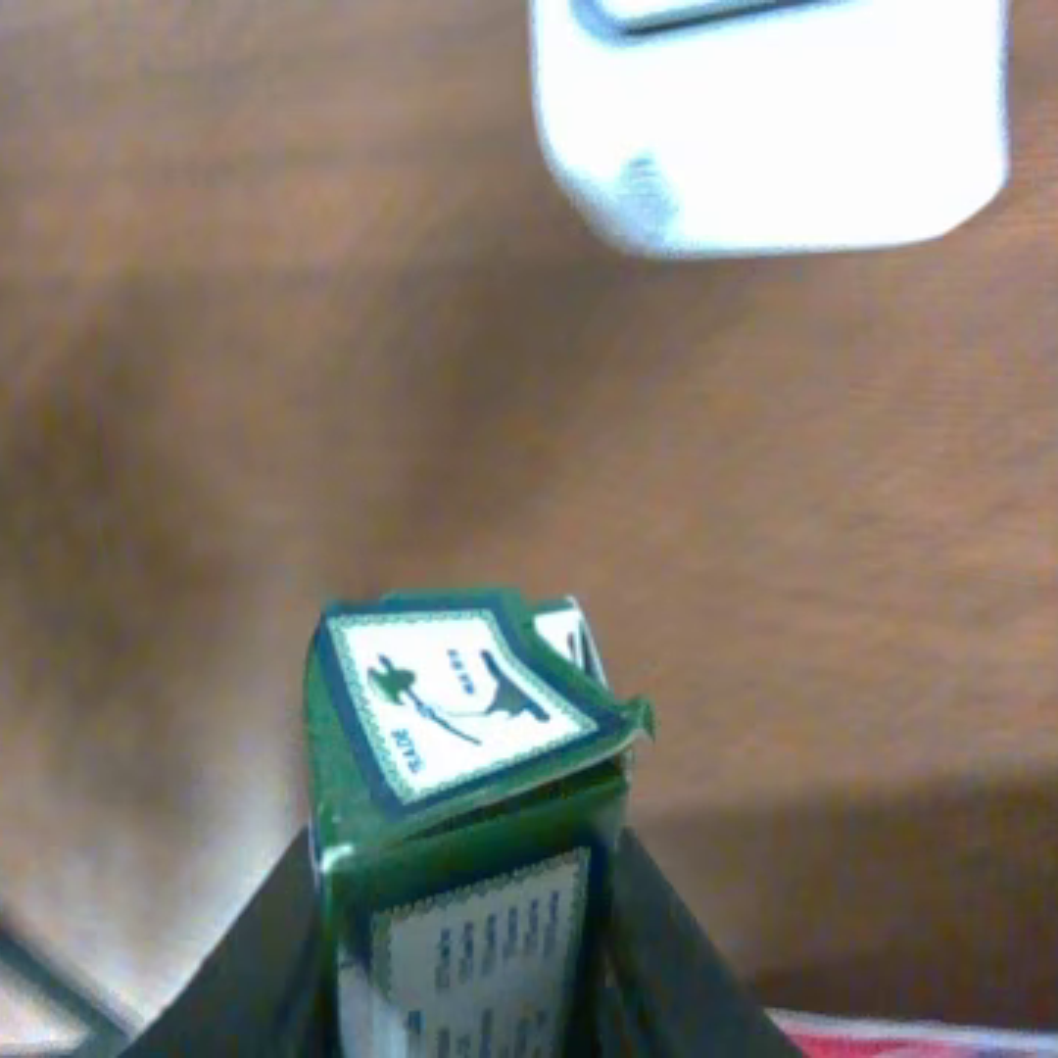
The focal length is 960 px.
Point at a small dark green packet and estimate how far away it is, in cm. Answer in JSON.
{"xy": [477, 733], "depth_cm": 7.4}
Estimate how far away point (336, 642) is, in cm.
8.3
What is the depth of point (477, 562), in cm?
28.7
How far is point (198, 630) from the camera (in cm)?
35.7
